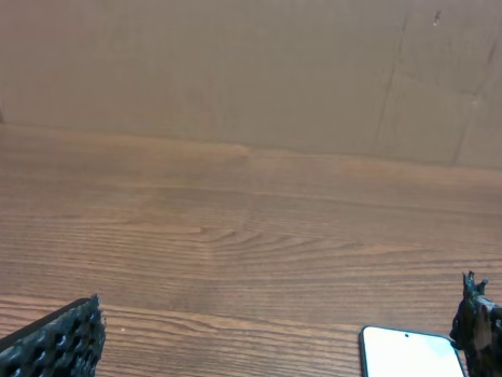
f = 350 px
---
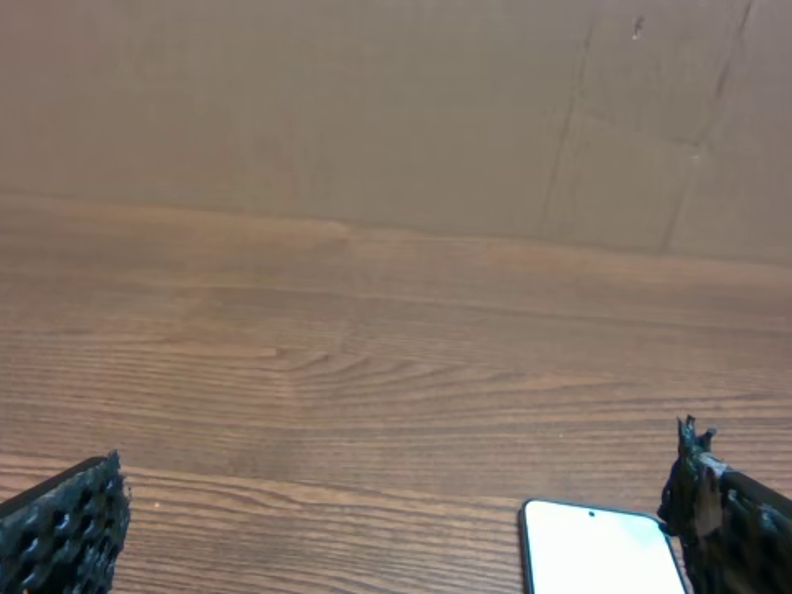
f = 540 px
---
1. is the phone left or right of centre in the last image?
right
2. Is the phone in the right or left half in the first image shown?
right
